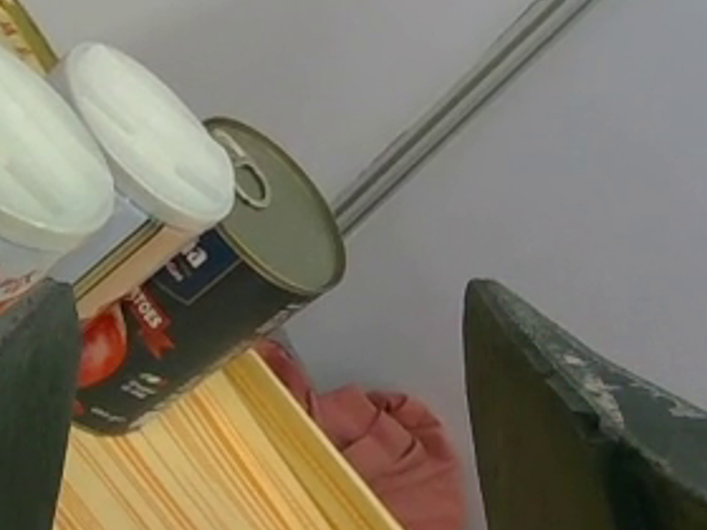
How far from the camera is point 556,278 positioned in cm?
98.0

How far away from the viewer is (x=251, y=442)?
43.6cm

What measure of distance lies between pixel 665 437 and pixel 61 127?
18.0 cm

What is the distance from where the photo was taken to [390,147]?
1051mm

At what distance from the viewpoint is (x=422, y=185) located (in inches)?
41.79

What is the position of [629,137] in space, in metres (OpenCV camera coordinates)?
(0.261, -0.122, 0.947)

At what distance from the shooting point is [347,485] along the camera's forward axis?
436 millimetres

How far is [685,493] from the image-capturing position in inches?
2.97

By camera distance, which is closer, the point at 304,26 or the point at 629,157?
the point at 304,26

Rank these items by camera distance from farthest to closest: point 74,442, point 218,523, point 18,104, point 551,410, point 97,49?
point 218,523, point 74,442, point 97,49, point 18,104, point 551,410

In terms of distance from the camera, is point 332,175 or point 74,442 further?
point 332,175

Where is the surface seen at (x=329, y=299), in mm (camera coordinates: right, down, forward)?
(-28, 37, 1121)

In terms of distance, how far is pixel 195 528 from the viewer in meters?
0.38

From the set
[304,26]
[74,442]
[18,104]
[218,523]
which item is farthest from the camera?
[304,26]

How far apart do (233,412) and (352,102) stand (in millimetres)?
553

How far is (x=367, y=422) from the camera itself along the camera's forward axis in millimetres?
990

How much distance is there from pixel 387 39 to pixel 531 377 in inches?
31.70

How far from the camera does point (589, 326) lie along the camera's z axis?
958mm

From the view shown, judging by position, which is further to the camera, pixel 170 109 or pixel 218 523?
pixel 218 523

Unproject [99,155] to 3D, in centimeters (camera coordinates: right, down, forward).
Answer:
(-6.4, -2.8, 24.4)

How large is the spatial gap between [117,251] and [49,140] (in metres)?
0.05

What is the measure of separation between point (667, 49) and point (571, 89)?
3.81 inches

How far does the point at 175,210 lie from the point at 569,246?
2.460 ft
